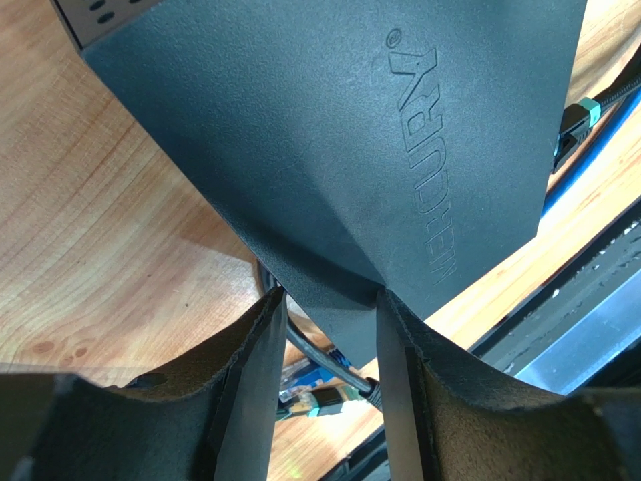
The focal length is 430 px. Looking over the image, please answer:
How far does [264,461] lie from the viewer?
0.333 ft

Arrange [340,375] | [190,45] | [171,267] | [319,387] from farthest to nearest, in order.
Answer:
[319,387], [340,375], [171,267], [190,45]

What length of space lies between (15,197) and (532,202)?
0.159 meters

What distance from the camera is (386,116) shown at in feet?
0.299

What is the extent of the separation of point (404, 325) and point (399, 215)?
0.101 ft

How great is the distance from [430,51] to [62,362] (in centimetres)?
13.8

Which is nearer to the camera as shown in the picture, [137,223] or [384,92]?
[384,92]

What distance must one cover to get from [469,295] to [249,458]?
207mm

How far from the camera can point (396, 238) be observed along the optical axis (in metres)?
0.127

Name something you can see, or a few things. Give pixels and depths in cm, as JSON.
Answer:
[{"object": "matte-black switch", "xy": [330, 130], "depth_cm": 8.7}]

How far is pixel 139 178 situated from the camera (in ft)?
0.360

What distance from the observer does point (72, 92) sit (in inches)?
3.56

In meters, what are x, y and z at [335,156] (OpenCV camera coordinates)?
(0.003, -0.018, 0.093)

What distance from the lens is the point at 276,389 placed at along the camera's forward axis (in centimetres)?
11.8

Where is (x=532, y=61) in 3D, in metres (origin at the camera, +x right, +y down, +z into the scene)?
(0.051, -0.043, 0.102)

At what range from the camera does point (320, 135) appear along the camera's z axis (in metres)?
0.087

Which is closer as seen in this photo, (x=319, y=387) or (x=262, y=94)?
(x=262, y=94)

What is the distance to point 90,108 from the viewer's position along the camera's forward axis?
0.094 m
